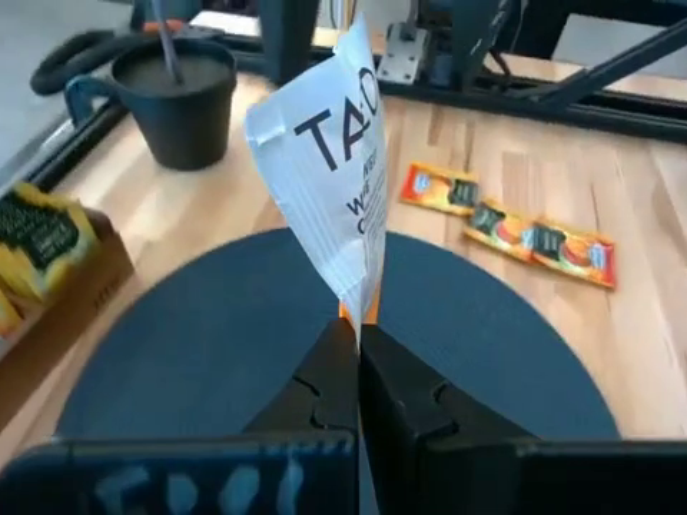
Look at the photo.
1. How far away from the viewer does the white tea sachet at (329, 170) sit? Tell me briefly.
97 mm from the camera.
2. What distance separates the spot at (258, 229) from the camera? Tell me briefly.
Maybe 438 mm.
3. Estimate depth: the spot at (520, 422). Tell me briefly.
That's 327 mm.
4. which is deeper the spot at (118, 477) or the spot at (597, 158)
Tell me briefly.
The spot at (597, 158) is more distant.
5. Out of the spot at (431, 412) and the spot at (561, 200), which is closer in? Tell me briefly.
The spot at (431, 412).
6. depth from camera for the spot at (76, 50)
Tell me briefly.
It's 1733 mm away.
